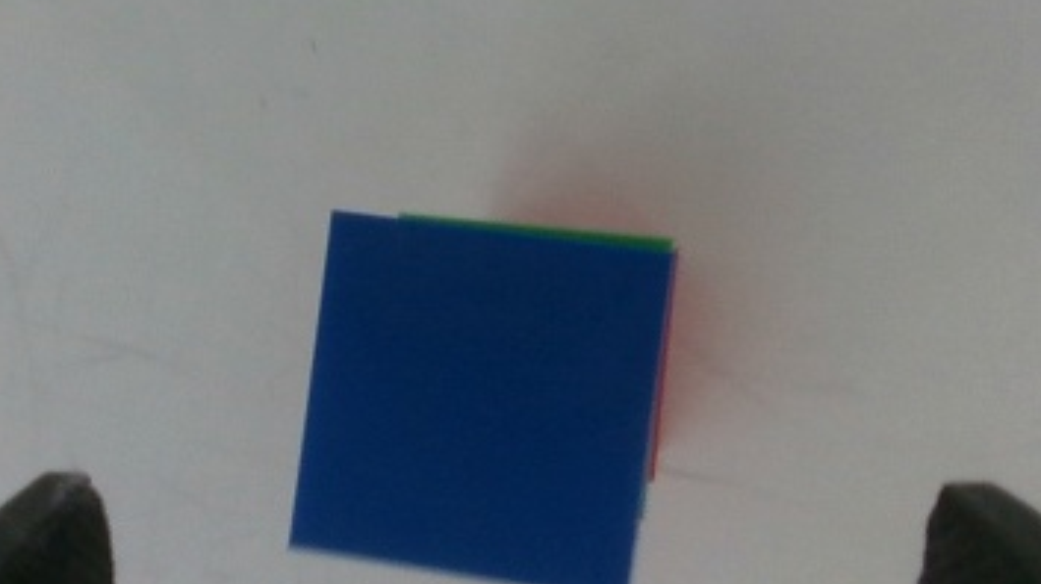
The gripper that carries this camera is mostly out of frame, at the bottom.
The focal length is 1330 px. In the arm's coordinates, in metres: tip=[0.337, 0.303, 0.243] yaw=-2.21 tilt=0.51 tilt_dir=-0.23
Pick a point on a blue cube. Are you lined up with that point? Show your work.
Blue cube: pixel (476, 399)
Going straight down, the gripper lands at: (602, 492)
Offset right in the picture ≈ -0.018 m
Offset up in the picture ≈ 0.013 m
Picture right, in the arm's axes = (cos(yaw), sin(yaw)) = (cos(-2.21), sin(-2.21)) = (-0.597, -0.803)
Picture up, in the arm's axes = (-sin(yaw), cos(yaw)) = (0.803, -0.597)
Move = offset right × picture right + offset up × picture up = -0.018 × (-0.597, -0.803) + 0.013 × (0.803, -0.597) = (0.021, 0.007) m
Target = tip + move = (0.337, 0.303) + (0.021, 0.007) = (0.358, 0.310) m
Distance to move = √(0.021² + 0.007²) = 0.022 m
Lined up (within 0.02 m)? 0.022 ≥ 0.02, so no
